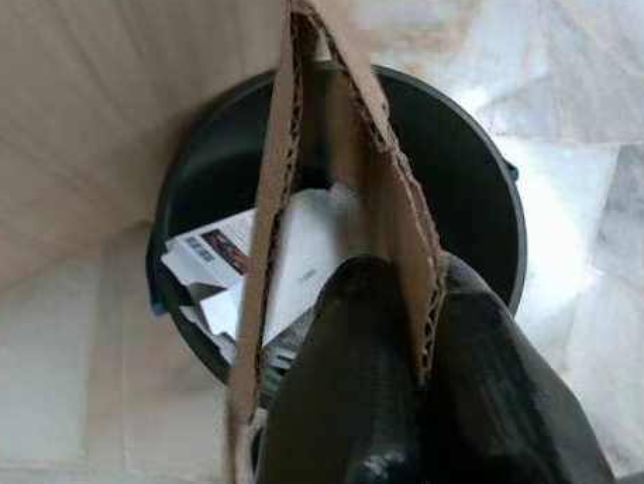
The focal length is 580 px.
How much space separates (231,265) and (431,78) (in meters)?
0.480

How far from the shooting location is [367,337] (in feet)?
0.206

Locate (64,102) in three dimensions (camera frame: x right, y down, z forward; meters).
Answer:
(-0.161, -0.088, 0.366)

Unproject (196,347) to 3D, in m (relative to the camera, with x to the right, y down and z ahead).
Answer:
(-0.094, 0.080, 0.443)

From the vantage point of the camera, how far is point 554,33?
85.7 cm

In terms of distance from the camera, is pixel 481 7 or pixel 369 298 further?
pixel 481 7

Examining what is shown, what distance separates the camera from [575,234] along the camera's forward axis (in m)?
0.788

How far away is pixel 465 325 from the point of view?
2.50 inches

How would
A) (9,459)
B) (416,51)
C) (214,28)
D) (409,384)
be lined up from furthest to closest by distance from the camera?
1. (416,51)
2. (9,459)
3. (214,28)
4. (409,384)

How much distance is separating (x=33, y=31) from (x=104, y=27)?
0.127 feet

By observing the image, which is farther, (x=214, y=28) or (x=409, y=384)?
(x=214, y=28)

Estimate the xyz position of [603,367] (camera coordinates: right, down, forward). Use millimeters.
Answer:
(375, 167, 746)

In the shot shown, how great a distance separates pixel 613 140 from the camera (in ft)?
2.717

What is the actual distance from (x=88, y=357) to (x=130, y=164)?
0.314 meters

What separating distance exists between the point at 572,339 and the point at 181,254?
21.46 inches

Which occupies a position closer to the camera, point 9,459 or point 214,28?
point 214,28

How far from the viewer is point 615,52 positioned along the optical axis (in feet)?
2.823

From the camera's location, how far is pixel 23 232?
0.507 m

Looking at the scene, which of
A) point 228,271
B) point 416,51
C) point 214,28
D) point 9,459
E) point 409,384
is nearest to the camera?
point 409,384

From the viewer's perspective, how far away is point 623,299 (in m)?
0.773

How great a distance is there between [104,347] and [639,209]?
2.453 ft

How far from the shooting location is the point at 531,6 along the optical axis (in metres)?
0.862

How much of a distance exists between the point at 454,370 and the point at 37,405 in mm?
734
